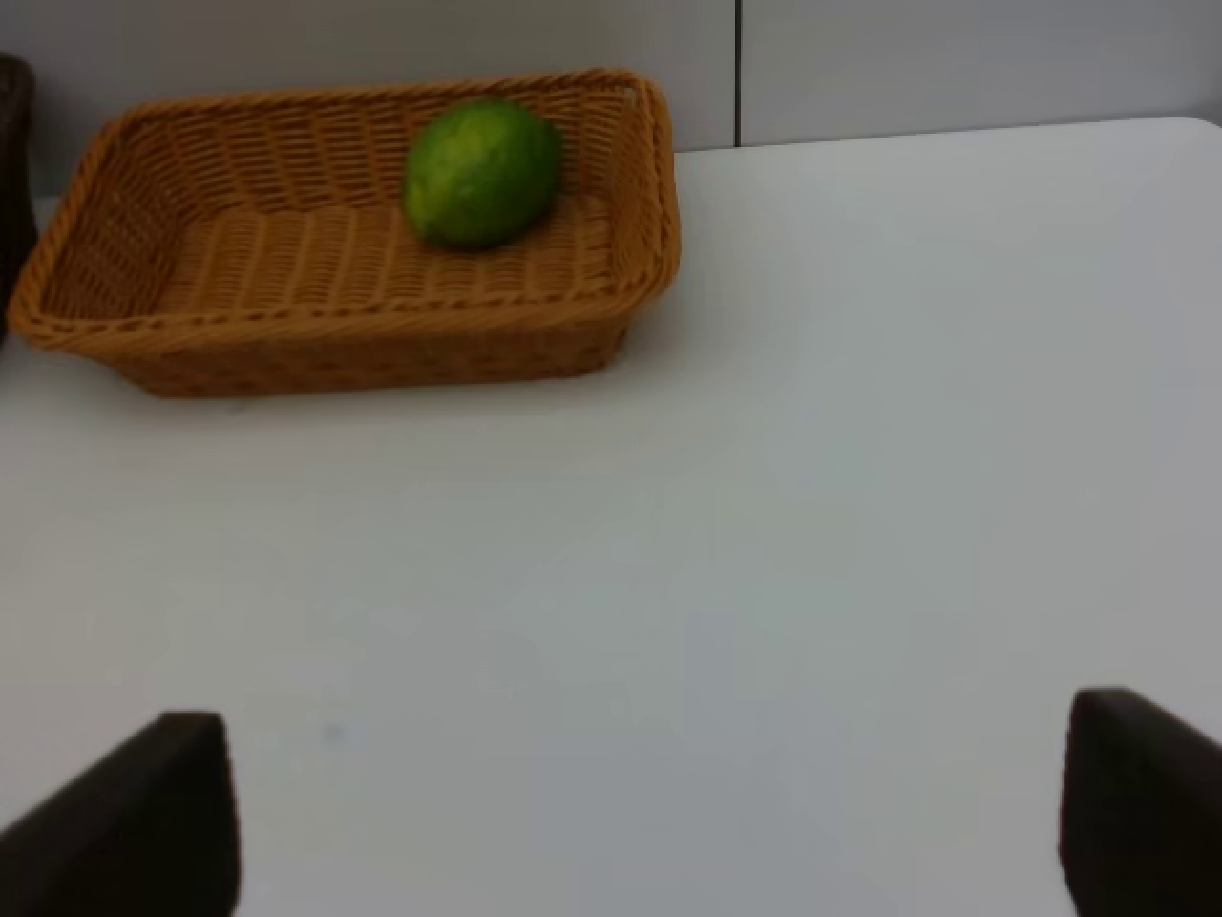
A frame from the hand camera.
- Which half of the photo could be discarded by mistake without losing the part of the tan basket at pixel <226, 253>, right or left?
= right
- Which way should a virtual pan shift the view, left or right, so that the tan basket at pixel <226, 253> drifts toward the centre?
= left
